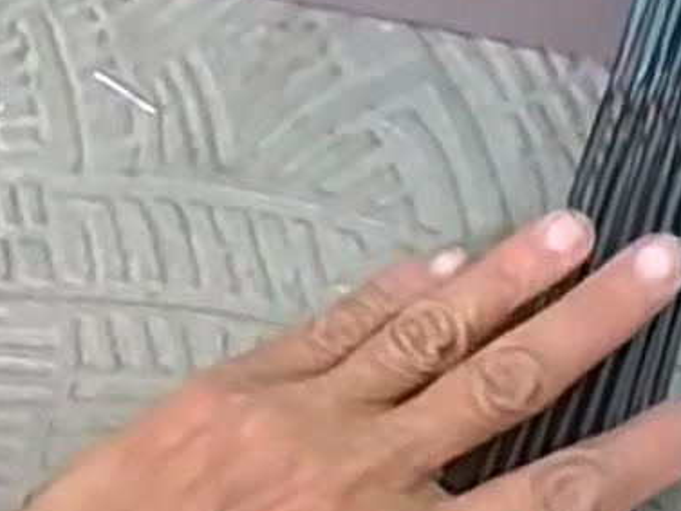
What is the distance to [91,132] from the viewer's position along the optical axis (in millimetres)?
355

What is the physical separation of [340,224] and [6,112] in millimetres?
94

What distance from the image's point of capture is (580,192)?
315 mm

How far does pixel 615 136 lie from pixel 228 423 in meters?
0.11

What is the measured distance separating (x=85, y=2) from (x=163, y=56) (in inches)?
1.12

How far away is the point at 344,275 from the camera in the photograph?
0.33 meters

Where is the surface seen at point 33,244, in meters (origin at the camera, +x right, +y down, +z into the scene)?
(-0.076, -0.003, 0.343)

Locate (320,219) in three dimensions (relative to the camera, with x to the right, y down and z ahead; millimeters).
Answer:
(-5, -9, 339)

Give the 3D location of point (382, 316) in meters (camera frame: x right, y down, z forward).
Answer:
(0.010, 0.014, 0.313)

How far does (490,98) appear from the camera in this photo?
34.9cm

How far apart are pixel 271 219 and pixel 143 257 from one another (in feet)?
0.11

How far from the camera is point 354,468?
0.28 m

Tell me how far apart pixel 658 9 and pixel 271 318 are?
0.400 ft

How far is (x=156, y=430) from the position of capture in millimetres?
298

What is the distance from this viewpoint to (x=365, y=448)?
0.28m

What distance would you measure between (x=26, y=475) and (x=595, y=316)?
13.4cm

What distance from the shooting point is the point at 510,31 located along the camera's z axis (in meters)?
0.36

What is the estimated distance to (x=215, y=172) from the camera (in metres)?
0.35
